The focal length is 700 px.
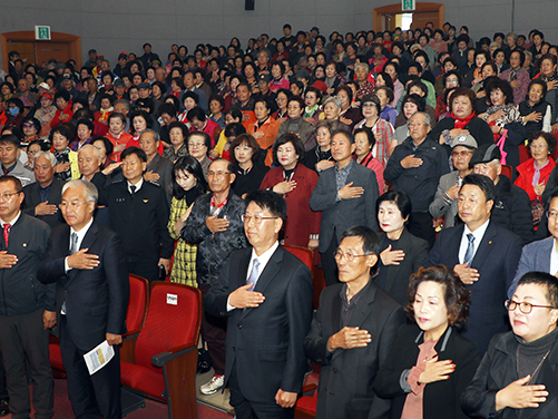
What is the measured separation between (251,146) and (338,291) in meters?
2.59

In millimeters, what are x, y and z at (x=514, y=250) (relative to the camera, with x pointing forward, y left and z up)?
(3296, -1134, -197)

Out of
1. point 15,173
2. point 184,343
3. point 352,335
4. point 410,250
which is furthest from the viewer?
point 15,173

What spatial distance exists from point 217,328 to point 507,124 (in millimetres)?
3202

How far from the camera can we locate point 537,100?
6907 mm

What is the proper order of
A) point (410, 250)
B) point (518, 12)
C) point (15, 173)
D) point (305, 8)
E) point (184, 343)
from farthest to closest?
point (305, 8) → point (518, 12) → point (15, 173) → point (184, 343) → point (410, 250)

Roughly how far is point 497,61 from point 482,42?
154 cm

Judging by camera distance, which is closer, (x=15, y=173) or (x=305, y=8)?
(x=15, y=173)

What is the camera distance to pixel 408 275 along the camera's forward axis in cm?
362

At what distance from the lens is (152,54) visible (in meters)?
14.0

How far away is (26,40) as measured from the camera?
14762 millimetres

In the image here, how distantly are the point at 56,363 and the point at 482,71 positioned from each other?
6493mm

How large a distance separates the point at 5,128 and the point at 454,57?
6.93 meters

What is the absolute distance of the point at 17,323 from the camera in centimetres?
435

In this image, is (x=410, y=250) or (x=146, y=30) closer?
(x=410, y=250)

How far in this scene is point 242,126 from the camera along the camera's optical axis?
710 centimetres

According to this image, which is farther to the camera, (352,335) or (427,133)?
(427,133)

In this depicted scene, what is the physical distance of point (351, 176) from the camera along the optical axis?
479 cm

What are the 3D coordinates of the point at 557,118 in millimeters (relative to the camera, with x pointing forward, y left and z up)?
(7865, -3238, 1056)

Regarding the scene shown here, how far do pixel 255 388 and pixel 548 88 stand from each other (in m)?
6.33

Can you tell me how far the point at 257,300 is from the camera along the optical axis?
314 centimetres

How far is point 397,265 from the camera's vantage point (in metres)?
3.64

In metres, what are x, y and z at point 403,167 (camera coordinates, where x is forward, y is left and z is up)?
(5.12, -0.92, 0.31)
